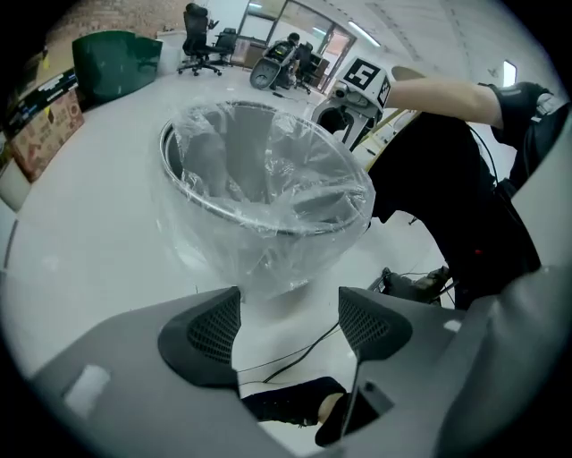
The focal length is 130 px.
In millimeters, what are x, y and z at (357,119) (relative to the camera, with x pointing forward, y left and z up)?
(192, -126, 191)

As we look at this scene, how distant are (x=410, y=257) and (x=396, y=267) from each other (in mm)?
244

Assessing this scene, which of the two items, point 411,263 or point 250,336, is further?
point 411,263

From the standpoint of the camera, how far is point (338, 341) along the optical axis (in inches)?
12.56

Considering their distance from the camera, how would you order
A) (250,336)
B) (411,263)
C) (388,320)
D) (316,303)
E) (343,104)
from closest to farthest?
(388,320) → (343,104) → (250,336) → (316,303) → (411,263)

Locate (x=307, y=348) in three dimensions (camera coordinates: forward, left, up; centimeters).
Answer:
(28.8, -5.3, -33.9)

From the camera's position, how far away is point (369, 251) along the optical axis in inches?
21.68

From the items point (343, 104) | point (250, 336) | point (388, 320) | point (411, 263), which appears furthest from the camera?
point (411, 263)

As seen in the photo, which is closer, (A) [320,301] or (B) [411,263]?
(A) [320,301]

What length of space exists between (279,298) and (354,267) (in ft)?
1.038

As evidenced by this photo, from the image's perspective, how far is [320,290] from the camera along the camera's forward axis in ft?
1.266

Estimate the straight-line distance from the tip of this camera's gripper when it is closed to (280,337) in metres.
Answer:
0.297

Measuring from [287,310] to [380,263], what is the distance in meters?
0.485

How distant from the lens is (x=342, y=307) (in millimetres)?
78

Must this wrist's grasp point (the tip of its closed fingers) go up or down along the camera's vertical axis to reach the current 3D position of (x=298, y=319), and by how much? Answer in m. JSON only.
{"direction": "down", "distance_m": 0.208}

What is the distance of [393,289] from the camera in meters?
0.416

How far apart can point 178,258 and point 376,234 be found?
0.820m

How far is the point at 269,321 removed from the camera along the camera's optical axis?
0.298 meters

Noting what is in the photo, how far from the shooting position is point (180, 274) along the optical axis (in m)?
0.266

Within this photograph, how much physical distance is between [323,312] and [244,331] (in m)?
0.227

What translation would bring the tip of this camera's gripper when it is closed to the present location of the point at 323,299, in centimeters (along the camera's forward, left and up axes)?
(26.5, -9.8, -17.6)

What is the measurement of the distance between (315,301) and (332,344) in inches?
5.87

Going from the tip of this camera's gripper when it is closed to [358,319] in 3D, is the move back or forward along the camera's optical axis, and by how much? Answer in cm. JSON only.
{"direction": "back", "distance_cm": 5.1}

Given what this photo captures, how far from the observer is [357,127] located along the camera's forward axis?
19.8cm

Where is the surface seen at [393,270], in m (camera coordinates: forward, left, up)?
(0.557, -0.529, -0.233)

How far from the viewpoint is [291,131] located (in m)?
0.209

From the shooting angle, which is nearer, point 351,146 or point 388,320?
point 388,320
